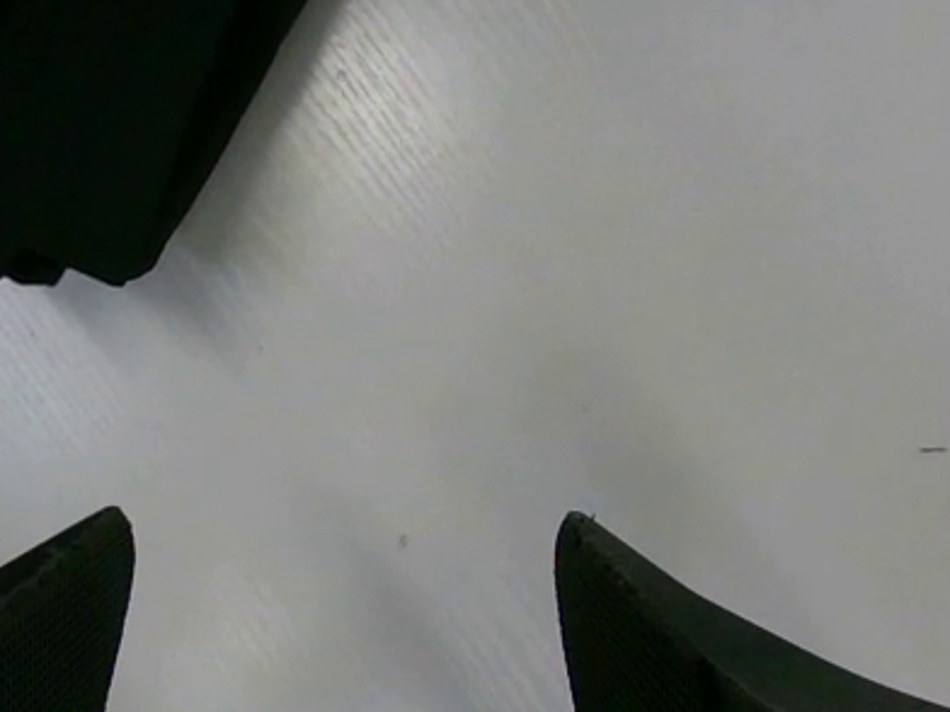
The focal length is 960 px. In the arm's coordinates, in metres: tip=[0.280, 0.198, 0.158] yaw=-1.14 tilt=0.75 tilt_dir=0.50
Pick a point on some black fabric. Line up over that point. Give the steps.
Black fabric: pixel (25, 30)
Where the gripper would land: (394, 413)
Gap right in the image: about -0.095 m
Gap up in the image: about 0.105 m
Image right, in the arm's axes = (cos(yaw), sin(yaw)) = (cos(-1.14), sin(-1.14)) = (0.418, -0.909)
Image up, in the arm's axes = (-sin(yaw), cos(yaw)) = (0.909, 0.418)
Move = gap right * image right + gap up * image up = -0.095 * (0.418, -0.909) + 0.105 * (0.909, 0.418) = (0.056, 0.130) m
New position = tip + move = (0.280, 0.198) + (0.056, 0.130) = (0.336, 0.328) m
Distance to move = sqrt(0.056^2 + 0.130^2) = 0.142 m
Lined up before moving (within 0.02 m)? 0.142 >= 0.02, so no
